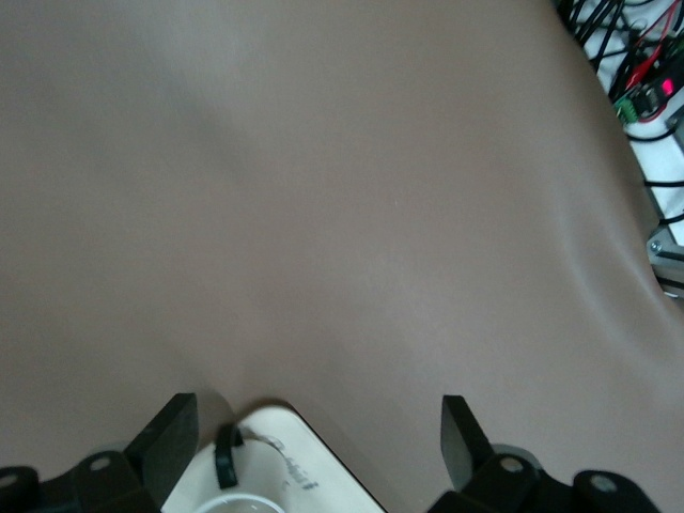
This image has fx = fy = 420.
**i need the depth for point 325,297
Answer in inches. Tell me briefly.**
Estimated at 16.2 inches.

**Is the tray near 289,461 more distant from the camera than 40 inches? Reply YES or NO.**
NO.

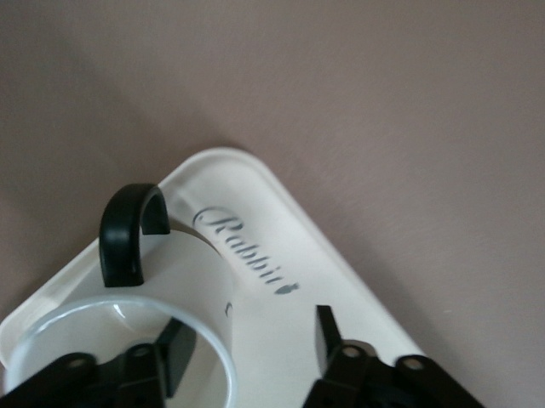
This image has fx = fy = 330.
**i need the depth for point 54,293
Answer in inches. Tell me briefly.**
Estimated at 8.2 inches.

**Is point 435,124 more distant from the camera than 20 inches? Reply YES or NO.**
NO.

